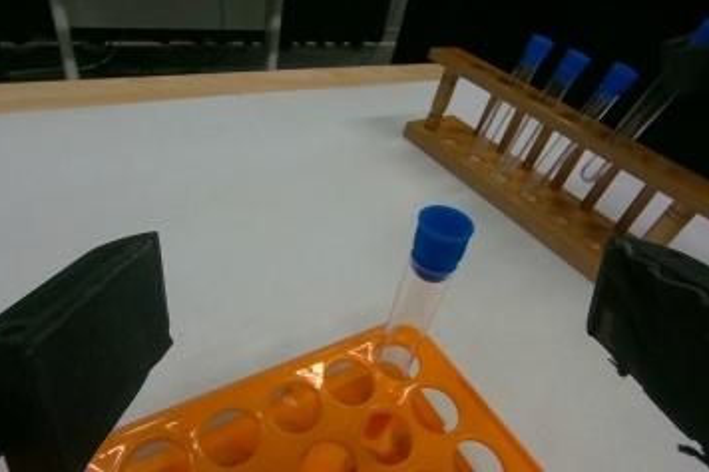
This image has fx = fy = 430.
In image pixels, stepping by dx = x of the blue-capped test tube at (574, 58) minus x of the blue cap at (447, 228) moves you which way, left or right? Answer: right
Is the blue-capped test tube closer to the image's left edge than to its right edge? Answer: no
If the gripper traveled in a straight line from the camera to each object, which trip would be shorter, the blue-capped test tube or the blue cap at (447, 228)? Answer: the blue cap
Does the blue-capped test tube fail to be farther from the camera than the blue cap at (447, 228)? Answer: no
